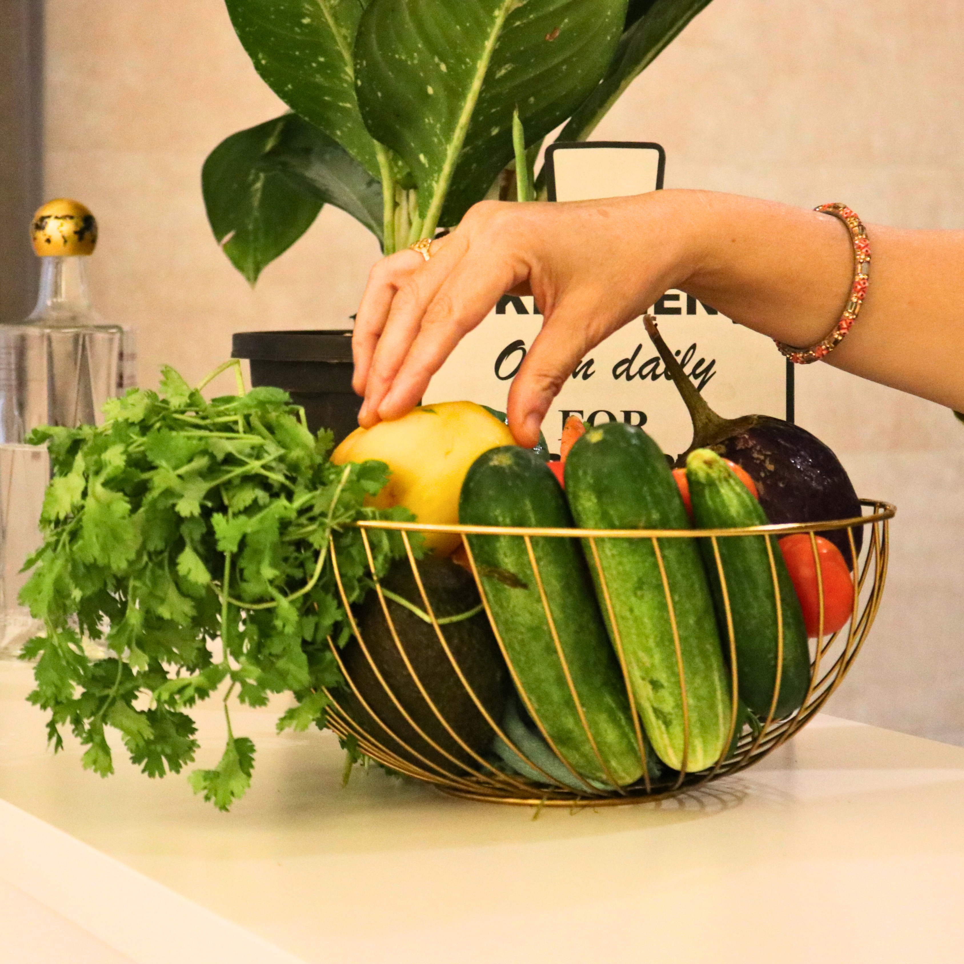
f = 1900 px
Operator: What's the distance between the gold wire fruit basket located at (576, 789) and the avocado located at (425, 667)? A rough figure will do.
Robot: around 10 cm
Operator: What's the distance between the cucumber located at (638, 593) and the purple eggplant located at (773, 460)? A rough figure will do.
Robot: around 14 cm
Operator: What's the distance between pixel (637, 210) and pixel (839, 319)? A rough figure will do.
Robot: around 20 cm
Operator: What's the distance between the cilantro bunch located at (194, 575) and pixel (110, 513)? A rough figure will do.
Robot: around 5 cm
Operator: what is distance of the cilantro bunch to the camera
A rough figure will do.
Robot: around 83 cm
